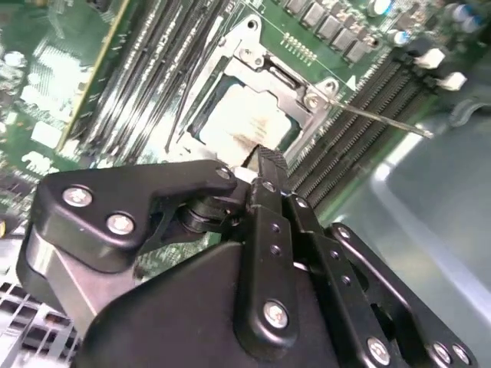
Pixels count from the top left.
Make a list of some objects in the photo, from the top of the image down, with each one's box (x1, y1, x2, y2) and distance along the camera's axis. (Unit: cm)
cylindrical capacitor: [461, 16, 482, 34]; 16.1 cm
cylindrical capacitor: [388, 29, 410, 47]; 16.1 cm
cylindrical capacitor: [4, 51, 27, 67]; 15.7 cm
black memory slot: [289, 55, 400, 190]; 17.4 cm
black memory slot: [296, 70, 410, 198]; 19.8 cm
black memory slot: [311, 86, 429, 215]; 20.2 cm

